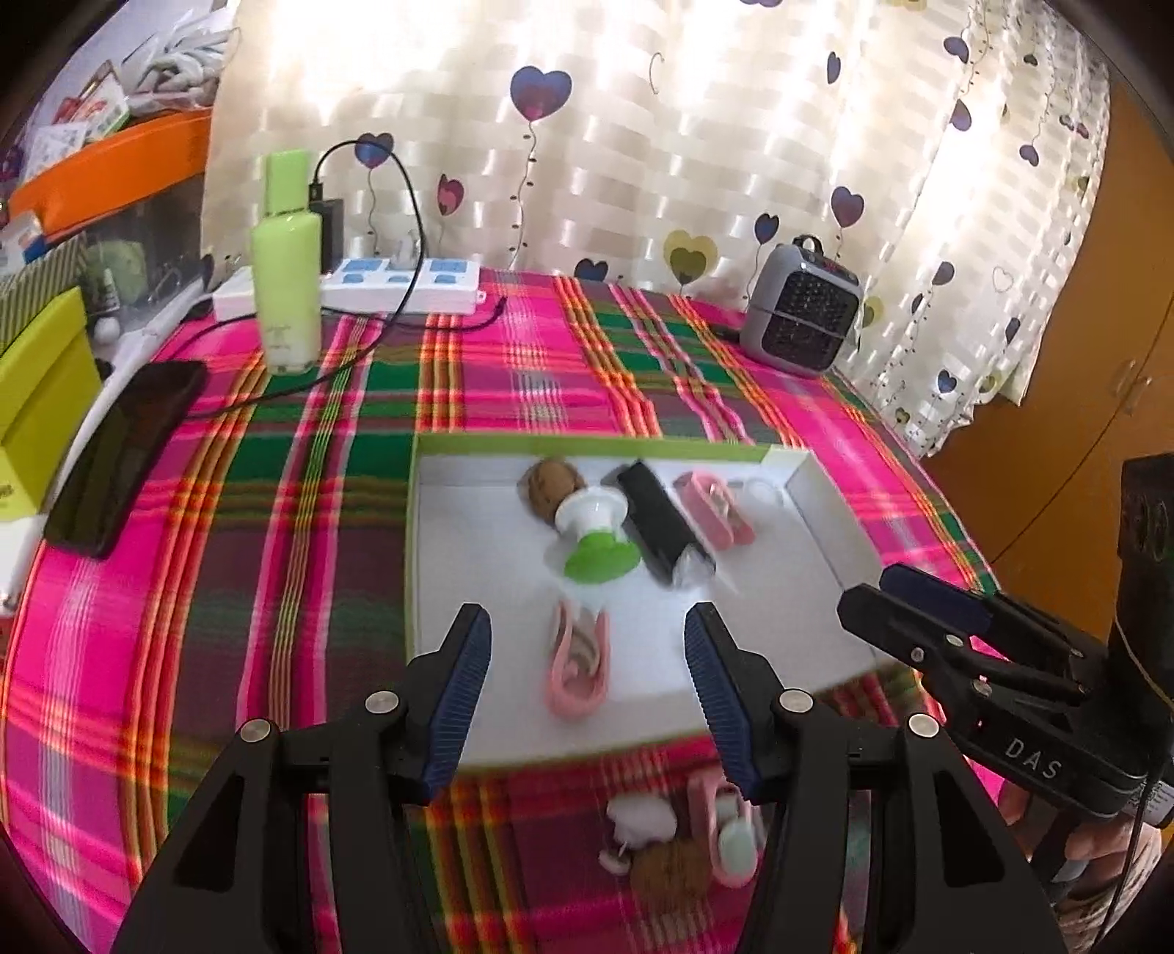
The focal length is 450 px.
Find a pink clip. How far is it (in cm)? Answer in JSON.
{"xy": [706, 498], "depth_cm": 24.1}
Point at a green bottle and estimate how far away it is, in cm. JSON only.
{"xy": [287, 240], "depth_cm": 19.1}
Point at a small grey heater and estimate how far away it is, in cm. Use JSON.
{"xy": [805, 303], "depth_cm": 37.5}
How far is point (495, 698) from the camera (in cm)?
16.0
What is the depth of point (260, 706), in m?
0.127
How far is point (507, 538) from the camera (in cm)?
21.2
